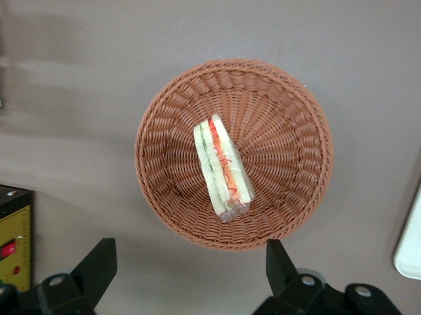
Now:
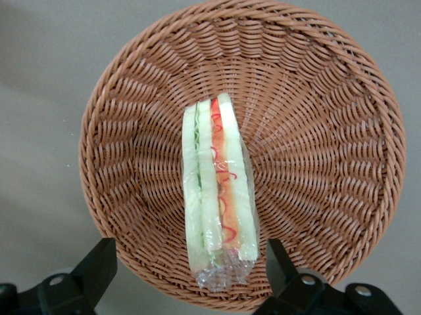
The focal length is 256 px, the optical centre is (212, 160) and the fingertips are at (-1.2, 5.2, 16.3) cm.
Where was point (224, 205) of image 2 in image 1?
[227, 177]
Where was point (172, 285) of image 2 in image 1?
[208, 240]
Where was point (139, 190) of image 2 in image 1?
[174, 186]
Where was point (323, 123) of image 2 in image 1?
[281, 118]
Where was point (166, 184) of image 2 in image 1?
[191, 178]
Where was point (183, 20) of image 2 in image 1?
[183, 79]
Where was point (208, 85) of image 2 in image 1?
[204, 111]
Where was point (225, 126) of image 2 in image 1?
[219, 134]
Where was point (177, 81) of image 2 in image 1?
[184, 112]
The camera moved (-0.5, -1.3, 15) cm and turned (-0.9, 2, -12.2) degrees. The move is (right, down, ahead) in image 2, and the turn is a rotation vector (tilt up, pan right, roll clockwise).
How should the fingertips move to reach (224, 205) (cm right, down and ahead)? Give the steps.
Same point in image 1: (227, 177)
Lens distortion: small
Without the rotation = (227, 177) rotated by (0.9, -2, 12.2) degrees = (215, 175)
Shift in y = 175 − 205 = -30 px
Pixels from centre = 175 − 160 = 15 px
Depth = (focal length × move down − pixels from centre × move ahead) / shift = (256 × (-1.3) − 15 × 15) / (-30) = (-332.8 − 225) / (-30) = -557.8 / (-30) = 18.6 cm
Right of the camera = (x − centre x) × depth / focal length = (224 − 212) × 18.6 / 256 = 0.9 cm
Down from the camera = (y − centre y) × depth / focal length = (205 − 160) × 18.6 / 256 = 3.3 cm
Offset = (right, down, depth) − fingertips = (0.9, 3.3, 18.6) − (-1.2, 5.2, 16.3) = (2.1, -1.9, 2.3) cm
If I closed now, would that point be between the fingertips? no
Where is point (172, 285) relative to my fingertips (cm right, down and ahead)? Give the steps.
Same point in image 1: (208, 240)
Lens distortion: small
Without the rotation = (208, 240) rotated by (0.9, -2, 12.2) degrees = (183, 232)
Shift in y = 232 − 285 = -53 px
Pixels from centre = 232 − 160 = 72 px
Depth = (focal length × move down − pixels from centre × move ahead) / shift = (256 × (-1.3) − 72 × 15) / (-53) = (-332.8 − 1080) / (-53) = -1412.8 / (-53) = 26.7 cm
Right of the camera = (x − centre x) × depth / focal length = (172 − 212) × 26.7 / 256 = -4.2 cm
Down from the camera = (y − centre y) × depth / focal length = (285 − 160) × 26.7 / 256 = 13.0 cm
Offset = (right, down, depth) − fingertips = (-4.2, 13.0, 26.7) − (-1.2, 5.2, 16.3) = (-3.0, 7.8, 10.4) cm
If I closed now, would that point be between the fingertips? no
